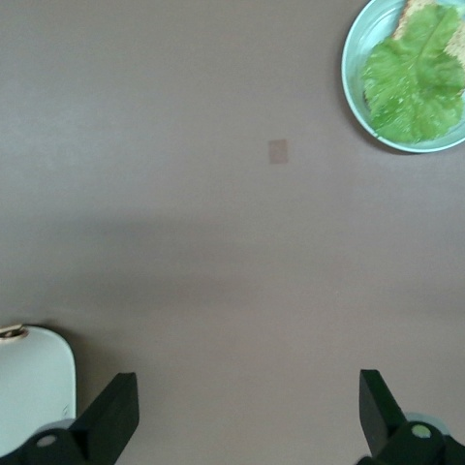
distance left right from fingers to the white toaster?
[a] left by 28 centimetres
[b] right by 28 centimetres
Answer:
a
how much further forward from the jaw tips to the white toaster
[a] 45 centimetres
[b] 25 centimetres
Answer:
b
